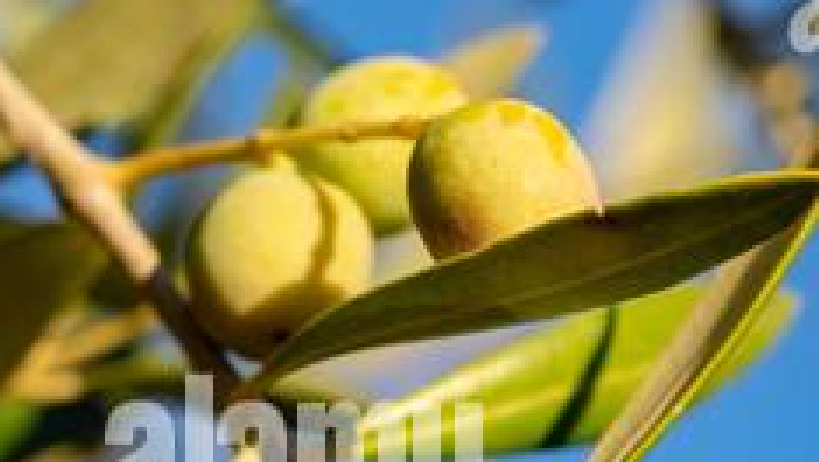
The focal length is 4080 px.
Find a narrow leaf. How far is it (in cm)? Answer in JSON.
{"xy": [558, 379], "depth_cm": 34.1}
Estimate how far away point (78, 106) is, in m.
0.444
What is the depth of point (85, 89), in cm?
44.3
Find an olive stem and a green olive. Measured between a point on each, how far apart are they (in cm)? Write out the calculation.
Olive stem: at (257, 148), depth ≈ 34.5 cm
Green olive: at (495, 176), depth ≈ 30.8 cm
Offset in the image plane ≈ 1.9 cm
Depth offset = 34.5 − 30.8 = 3.7 cm
Distance = √(offset in the image plane² + depth offset²) = √(1.9² + 3.7²) = 4.2 cm
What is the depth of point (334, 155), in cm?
34.8
